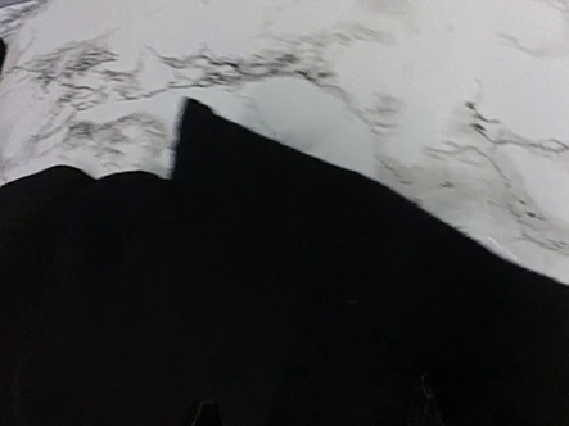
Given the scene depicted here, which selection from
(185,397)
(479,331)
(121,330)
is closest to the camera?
(479,331)

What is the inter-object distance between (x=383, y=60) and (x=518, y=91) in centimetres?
5.9

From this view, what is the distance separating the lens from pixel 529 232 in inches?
5.44

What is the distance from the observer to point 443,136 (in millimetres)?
160

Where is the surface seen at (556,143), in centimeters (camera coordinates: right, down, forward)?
(10.2, -2.6, 14.3)

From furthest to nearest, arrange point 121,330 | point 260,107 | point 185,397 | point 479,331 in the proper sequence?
point 260,107
point 121,330
point 185,397
point 479,331

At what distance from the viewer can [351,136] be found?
0.174 metres

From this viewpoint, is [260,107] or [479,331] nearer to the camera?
[479,331]

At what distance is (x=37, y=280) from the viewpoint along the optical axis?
197 millimetres

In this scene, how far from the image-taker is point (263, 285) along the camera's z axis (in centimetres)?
16.3

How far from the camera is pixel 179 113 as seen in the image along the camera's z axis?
21.1cm

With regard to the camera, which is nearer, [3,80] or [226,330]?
[226,330]

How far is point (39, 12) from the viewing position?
1.033 ft

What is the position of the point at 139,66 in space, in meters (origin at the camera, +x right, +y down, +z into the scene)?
(-0.084, -0.084, 0.236)

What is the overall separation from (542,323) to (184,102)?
178 millimetres

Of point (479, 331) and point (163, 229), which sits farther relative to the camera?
point (163, 229)

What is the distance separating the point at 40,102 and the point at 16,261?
0.405 feet

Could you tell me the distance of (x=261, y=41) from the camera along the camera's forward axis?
0.680ft

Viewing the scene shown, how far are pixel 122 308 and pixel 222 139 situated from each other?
8.4 cm

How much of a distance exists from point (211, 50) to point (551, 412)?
21.9 centimetres

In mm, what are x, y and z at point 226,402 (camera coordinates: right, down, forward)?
(-21, 68, 149)

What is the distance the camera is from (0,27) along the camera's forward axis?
1.120 feet

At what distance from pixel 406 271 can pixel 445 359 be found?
3.3cm
